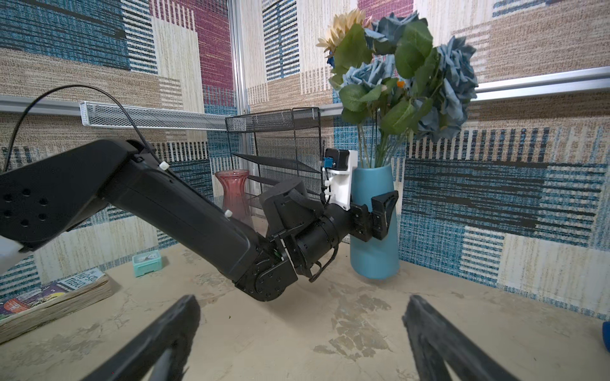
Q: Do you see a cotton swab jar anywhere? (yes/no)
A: No
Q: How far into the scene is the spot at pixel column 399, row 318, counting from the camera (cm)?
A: Approximately 38.7 cm
